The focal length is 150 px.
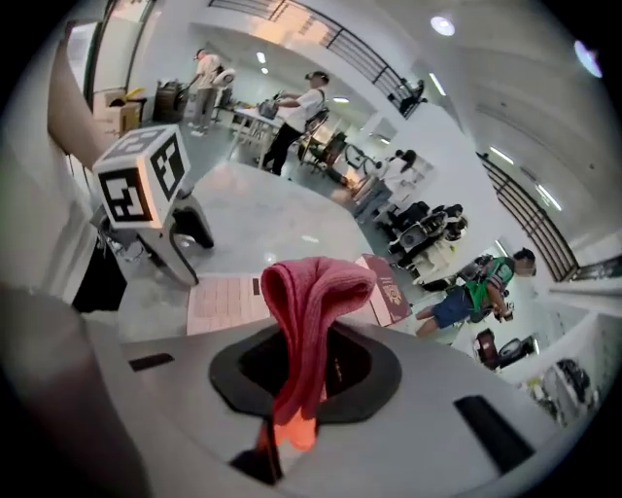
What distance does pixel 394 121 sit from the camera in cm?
305.5

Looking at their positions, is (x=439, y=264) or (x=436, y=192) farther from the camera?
(x=436, y=192)

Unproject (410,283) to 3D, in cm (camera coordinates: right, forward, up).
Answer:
(187.5, 239.9, -76.3)

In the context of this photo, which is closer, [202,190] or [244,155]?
[202,190]

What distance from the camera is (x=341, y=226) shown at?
1.899 feet

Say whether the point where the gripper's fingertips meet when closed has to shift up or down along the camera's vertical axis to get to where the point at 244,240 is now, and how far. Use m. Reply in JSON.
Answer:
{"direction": "up", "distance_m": 0.058}

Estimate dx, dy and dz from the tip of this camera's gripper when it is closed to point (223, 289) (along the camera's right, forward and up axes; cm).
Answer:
(-12.7, 9.1, -1.7)

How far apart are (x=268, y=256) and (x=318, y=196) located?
0.430 meters

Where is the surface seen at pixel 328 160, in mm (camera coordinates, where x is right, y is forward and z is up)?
(422, 3164, 1952)

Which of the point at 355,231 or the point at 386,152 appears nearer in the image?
the point at 355,231

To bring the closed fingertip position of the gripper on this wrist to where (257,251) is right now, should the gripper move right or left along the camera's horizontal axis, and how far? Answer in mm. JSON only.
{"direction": "left", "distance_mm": 106}

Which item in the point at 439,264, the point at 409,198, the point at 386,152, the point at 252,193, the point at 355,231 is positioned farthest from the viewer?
the point at 386,152

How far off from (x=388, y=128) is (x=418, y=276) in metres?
4.237

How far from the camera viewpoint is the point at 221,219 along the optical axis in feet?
0.965

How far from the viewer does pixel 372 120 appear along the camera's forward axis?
124.32 inches

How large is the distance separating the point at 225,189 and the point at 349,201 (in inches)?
125.74

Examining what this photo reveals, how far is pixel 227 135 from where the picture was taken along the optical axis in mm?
2442

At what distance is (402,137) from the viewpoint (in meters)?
3.084

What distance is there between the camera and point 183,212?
6.88 inches

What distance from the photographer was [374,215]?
3.571 m

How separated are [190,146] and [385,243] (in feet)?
12.805

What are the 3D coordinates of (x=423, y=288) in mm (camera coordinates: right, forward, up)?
(2380, 2591, -963)

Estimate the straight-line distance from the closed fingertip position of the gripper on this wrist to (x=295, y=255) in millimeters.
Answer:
246

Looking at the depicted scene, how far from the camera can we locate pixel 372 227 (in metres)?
2.983

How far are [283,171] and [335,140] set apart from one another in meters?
1.582

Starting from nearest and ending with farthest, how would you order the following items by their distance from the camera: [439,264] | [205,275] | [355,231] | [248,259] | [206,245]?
1. [205,275]
2. [206,245]
3. [248,259]
4. [355,231]
5. [439,264]

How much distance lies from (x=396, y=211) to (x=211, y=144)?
3.996 metres
